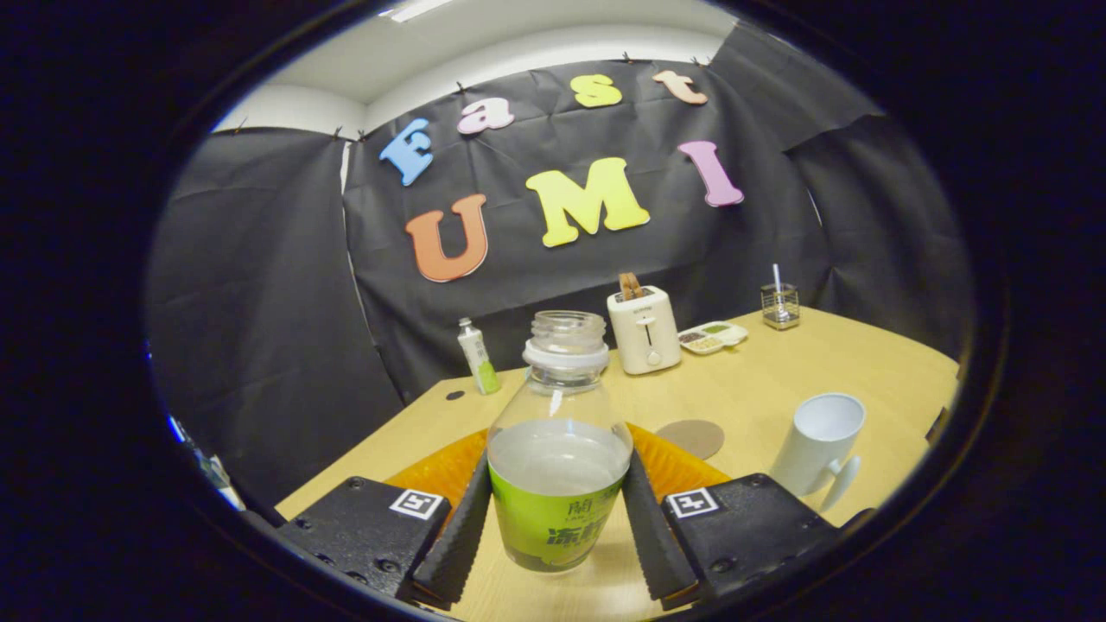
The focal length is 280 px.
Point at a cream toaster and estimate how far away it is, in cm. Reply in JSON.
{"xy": [643, 322], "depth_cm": 51.5}
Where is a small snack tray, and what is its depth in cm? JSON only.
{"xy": [712, 335], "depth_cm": 62.1}
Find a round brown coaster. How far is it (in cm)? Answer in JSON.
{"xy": [696, 434], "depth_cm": 29.2}
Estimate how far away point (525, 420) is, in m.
0.100
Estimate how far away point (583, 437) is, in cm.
9.4
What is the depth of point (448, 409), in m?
0.565
